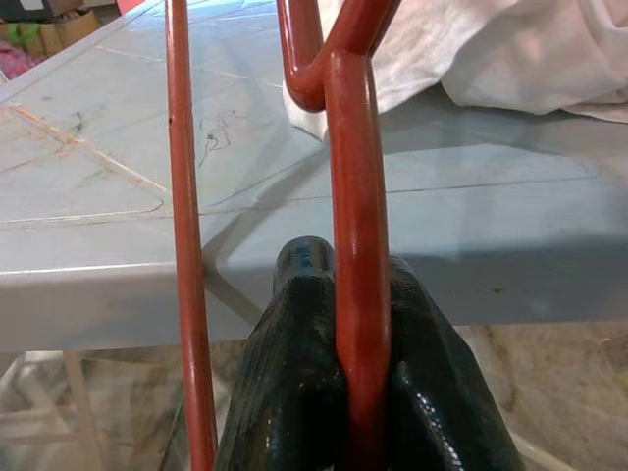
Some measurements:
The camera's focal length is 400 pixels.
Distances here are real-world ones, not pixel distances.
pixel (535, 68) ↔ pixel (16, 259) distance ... 18.3 centimeters
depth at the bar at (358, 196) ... 5.8 centimeters
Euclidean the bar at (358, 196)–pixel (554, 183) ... 9.9 centimeters
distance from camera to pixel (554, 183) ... 12.7 centimeters
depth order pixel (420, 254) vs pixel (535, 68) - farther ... Pixel (535, 68)
